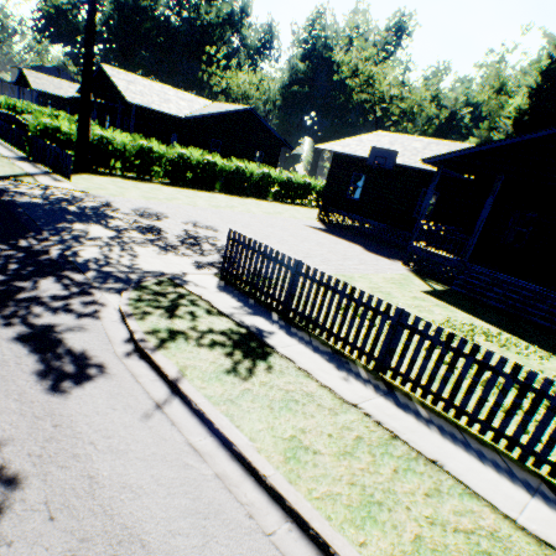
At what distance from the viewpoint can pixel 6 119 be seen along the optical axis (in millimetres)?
34692

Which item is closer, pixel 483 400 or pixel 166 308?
pixel 483 400

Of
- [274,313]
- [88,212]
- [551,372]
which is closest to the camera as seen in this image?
[274,313]

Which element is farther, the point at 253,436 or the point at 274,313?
the point at 274,313

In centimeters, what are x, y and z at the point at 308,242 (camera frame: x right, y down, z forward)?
(141, -158, 1889)

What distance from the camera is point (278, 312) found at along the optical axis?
8.55 metres

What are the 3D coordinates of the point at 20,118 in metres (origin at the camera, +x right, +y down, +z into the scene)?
(-22.52, -13.72, 35.68)

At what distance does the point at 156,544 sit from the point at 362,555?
177 cm

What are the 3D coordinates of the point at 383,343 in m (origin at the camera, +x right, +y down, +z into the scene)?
(1.83, 1.17, 6.92)

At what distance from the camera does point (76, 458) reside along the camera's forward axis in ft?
11.8

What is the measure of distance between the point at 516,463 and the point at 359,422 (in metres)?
2.19

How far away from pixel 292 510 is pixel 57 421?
2643 mm

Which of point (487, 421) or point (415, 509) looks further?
point (487, 421)

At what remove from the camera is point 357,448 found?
15.3 ft

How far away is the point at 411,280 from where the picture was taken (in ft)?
52.8

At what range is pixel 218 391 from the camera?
5.10 m

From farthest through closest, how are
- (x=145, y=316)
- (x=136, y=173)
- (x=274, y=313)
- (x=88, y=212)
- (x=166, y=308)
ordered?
(x=136, y=173) > (x=88, y=212) > (x=274, y=313) > (x=166, y=308) > (x=145, y=316)

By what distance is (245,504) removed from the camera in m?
3.58

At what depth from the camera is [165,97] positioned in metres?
34.0

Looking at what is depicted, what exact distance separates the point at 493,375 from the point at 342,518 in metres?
3.35

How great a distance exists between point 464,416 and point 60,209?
41.6 ft

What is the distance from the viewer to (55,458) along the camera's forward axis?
354cm

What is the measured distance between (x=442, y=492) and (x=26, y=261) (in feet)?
27.6
